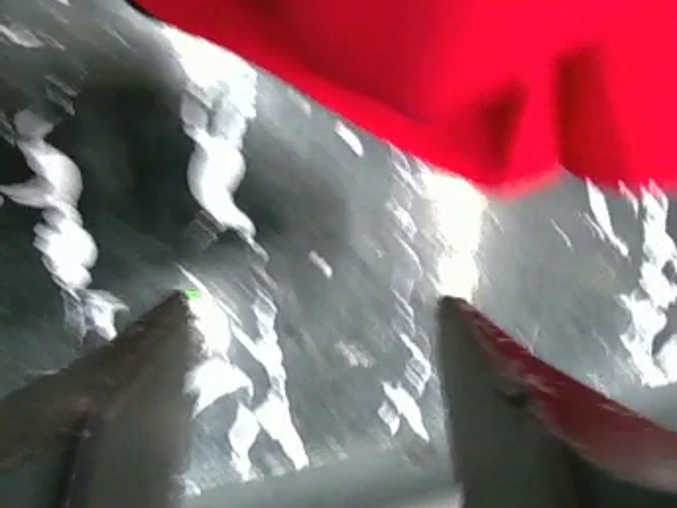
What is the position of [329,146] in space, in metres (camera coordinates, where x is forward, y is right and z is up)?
(0.171, -0.002, 0.024)

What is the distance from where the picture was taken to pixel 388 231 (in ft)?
0.60

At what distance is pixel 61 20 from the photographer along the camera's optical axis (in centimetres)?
14.2

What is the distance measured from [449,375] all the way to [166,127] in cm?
7.5

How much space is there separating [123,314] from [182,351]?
0.105 feet

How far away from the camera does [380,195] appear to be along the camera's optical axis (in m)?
0.18

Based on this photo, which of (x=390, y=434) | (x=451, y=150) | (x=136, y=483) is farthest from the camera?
(x=390, y=434)

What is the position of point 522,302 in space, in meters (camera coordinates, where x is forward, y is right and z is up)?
(0.207, 0.049, -0.013)

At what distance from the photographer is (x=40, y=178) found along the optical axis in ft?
0.49

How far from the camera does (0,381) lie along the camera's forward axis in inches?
6.28

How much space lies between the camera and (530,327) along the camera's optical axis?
8.30 inches

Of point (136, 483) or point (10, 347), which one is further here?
point (10, 347)

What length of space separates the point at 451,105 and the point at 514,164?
0.05m

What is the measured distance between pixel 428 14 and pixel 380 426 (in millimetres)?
122

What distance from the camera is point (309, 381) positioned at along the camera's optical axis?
0.621 ft

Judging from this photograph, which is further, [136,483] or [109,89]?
[109,89]

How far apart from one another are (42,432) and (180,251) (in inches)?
3.41

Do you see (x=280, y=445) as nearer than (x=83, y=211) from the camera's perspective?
No

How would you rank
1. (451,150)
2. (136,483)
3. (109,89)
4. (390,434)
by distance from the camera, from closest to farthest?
(136,483) < (109,89) < (451,150) < (390,434)

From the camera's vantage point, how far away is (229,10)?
135 millimetres

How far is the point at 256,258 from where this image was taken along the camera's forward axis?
0.17 m

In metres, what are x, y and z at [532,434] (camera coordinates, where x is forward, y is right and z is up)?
(0.088, 0.022, -0.020)
